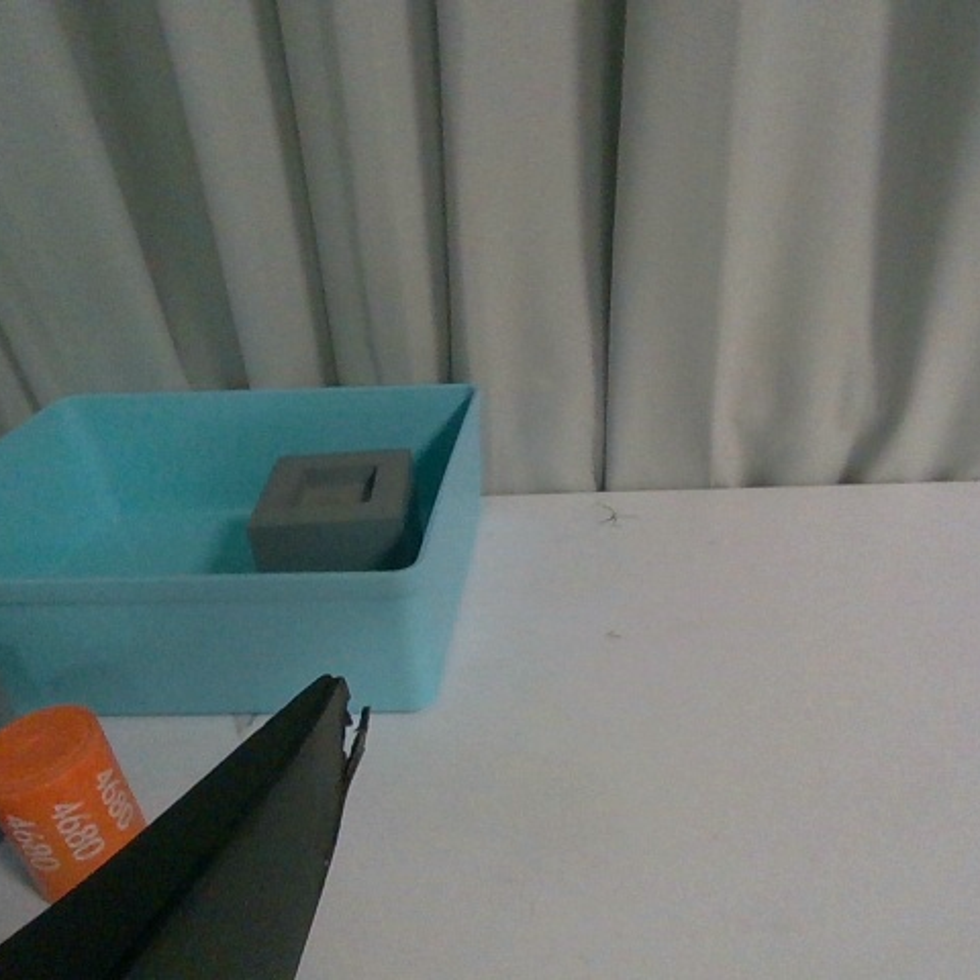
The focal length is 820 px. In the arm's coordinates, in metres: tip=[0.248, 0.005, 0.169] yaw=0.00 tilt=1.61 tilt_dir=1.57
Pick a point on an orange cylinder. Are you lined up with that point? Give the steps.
Orange cylinder: at (50, 776)
Spot straight below the gripper: below the image
Gap right in the image ≈ -0.230 m
Gap up in the image ≈ 0.161 m
Image right, in the arm's axes = (cos(yaw), sin(yaw)) = (cos(0.00), sin(0.00)) = (1.000, 0.000)
Image up, in the arm's axes = (-sin(yaw), cos(yaw)) = (0.000, 1.000)
Move = gap right × image right + gap up × image up = -0.230 × (1.000, 0.000) + 0.161 × (0.000, 1.000) = (-0.230, 0.161) m
Target = tip + move = (0.248, 0.005) + (-0.230, 0.161) = (0.018, 0.166) m
Length of the move = √((-0.230)² + 0.161²) = 0.281 m
Lined up (within 0.02 m)? 0.281 ≥ 0.02, so no
